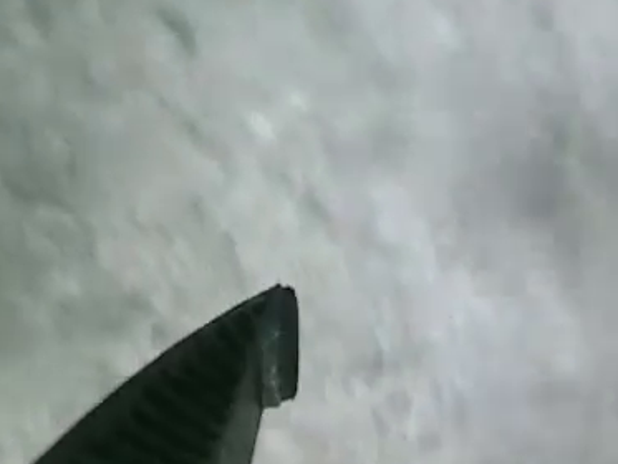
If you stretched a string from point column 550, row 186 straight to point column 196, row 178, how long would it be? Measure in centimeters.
8.4
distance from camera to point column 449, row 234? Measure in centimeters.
18.4
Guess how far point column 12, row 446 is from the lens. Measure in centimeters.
23.5
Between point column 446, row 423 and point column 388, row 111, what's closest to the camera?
point column 388, row 111
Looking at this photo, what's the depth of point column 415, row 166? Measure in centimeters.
17.4
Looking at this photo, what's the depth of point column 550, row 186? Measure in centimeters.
17.4
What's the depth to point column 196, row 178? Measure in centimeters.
18.0
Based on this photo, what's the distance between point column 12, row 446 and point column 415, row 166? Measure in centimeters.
15.1
